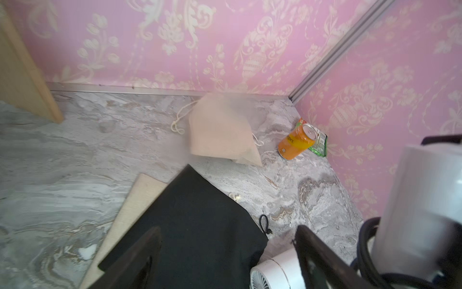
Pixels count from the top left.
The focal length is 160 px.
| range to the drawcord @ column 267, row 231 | 15.1 inches |
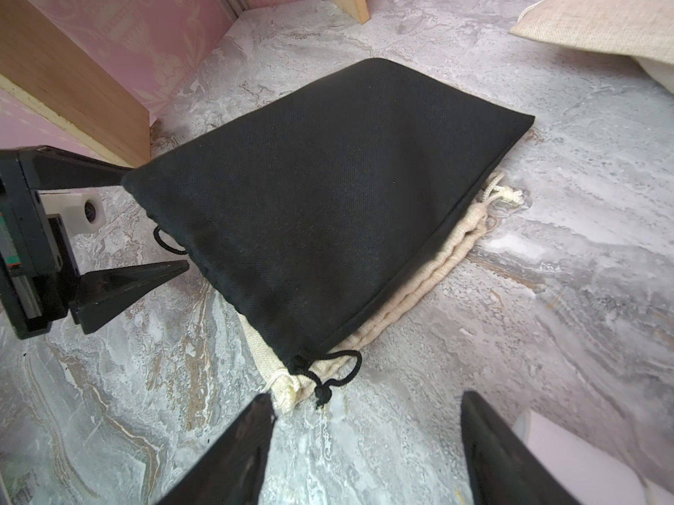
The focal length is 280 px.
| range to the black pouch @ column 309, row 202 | 7.7 inches |
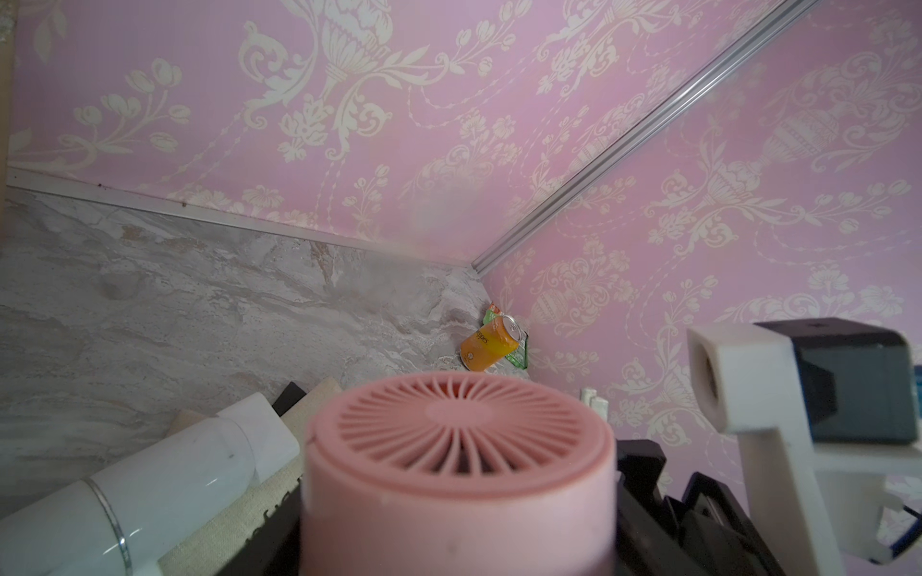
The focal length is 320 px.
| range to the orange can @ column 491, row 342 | 22.9 inches |
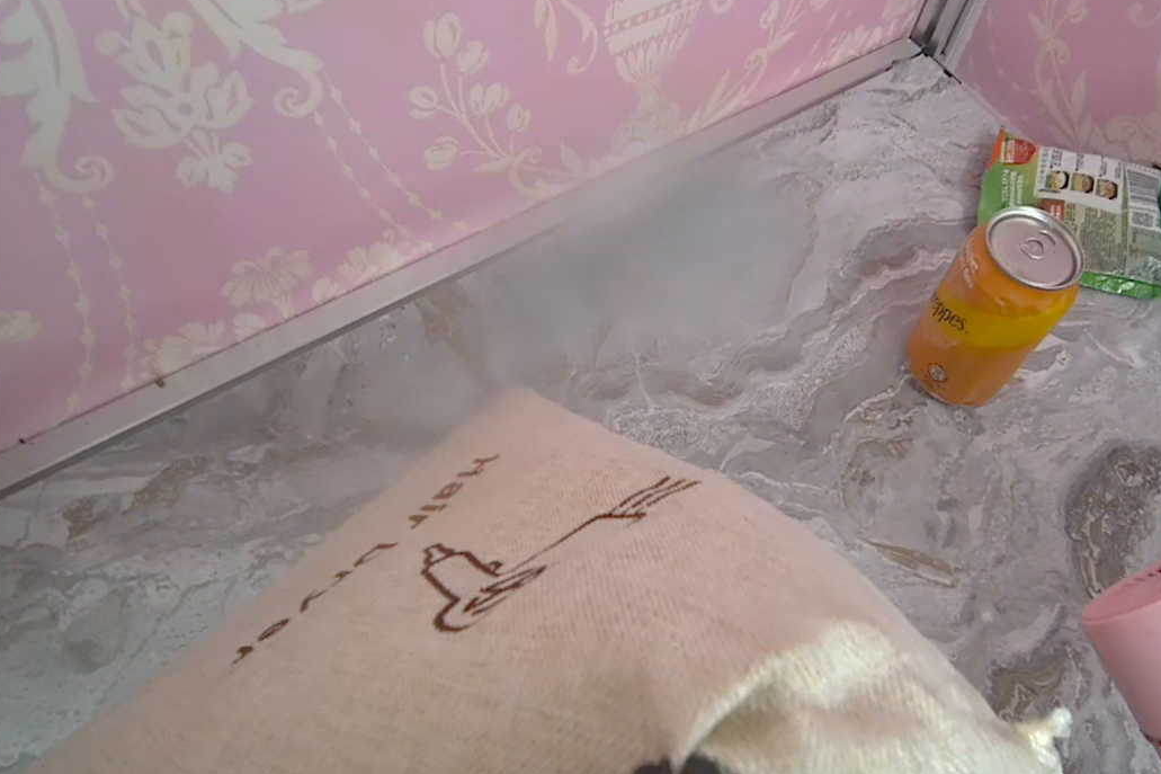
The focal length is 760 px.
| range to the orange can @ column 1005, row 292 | 15.8 inches |
